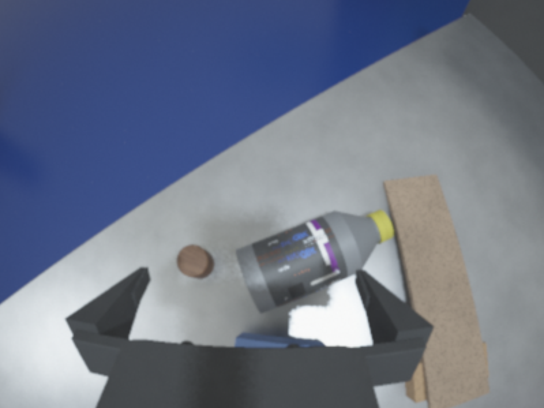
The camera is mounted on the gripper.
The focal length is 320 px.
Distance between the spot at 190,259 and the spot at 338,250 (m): 0.14
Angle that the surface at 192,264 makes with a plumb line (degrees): 90
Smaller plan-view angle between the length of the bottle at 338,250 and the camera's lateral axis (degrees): 21
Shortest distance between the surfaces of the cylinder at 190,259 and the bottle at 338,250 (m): 0.03
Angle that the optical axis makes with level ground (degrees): 73
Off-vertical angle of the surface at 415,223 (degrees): 82
